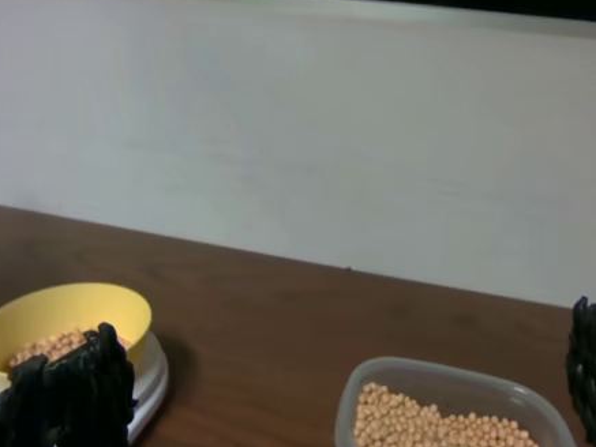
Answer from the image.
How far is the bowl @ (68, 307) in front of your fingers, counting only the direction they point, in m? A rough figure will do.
0.24
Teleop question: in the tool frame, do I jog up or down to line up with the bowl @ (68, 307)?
down
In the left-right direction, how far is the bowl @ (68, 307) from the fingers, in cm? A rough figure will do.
23 to the left
